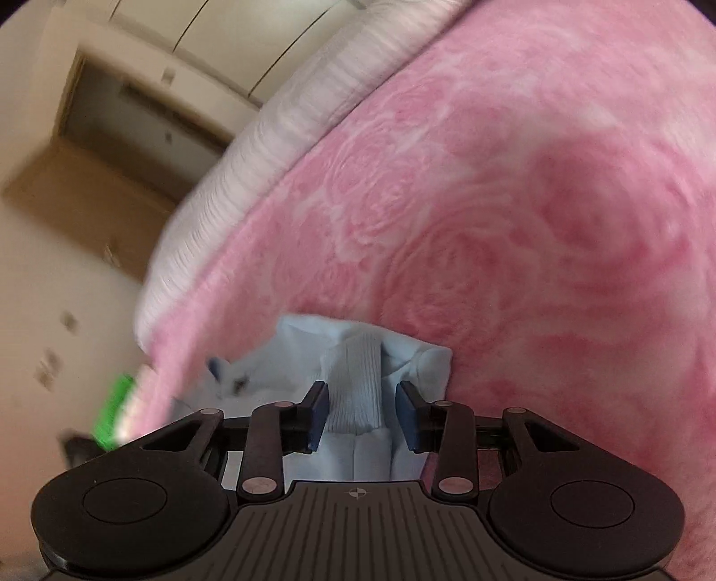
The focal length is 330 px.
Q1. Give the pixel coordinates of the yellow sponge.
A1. This photo doesn't show any yellow sponge.

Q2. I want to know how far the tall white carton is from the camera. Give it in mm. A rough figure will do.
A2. I can't find the tall white carton in this picture.

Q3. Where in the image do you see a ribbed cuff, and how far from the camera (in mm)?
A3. <355, 385>, 135 mm

